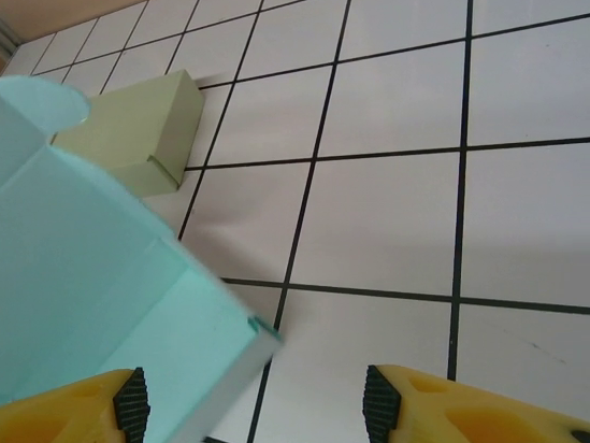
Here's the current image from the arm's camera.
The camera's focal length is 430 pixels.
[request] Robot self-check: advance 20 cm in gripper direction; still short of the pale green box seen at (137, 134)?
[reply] Yep.
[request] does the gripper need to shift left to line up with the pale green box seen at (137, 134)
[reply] Yep.
